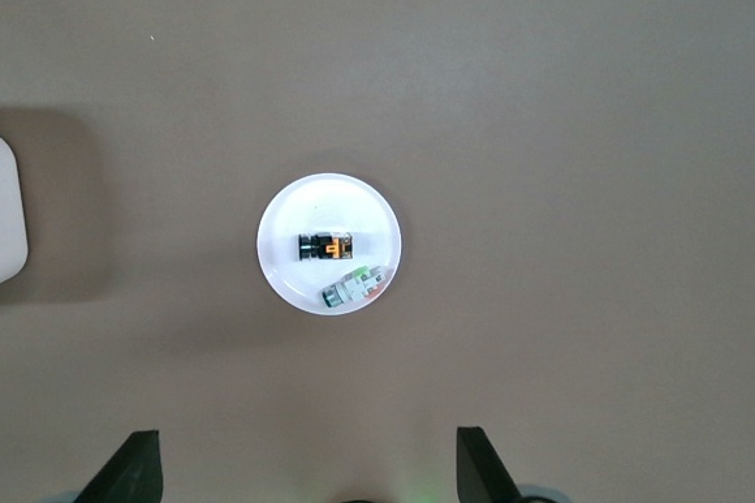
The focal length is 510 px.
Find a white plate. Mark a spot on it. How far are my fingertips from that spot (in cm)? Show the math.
Where the fingertips would meet: at (308, 438), depth ≈ 16.4 cm
White plate: at (316, 203), depth ≈ 65.0 cm
Ahead = object depth - fingertip depth = 65.0 - 16.4 = 48.6 cm
Right of the fingertips ≈ -2.1 cm
Down from the fingertips ≈ -12.5 cm
Straight-line distance = √(ahead² + right² + down²) = √(48.6² + (-2.1)² + (-12.5)²) = 50.2 cm
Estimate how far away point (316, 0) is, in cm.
60.1
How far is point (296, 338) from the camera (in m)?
0.692
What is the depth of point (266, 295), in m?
0.680
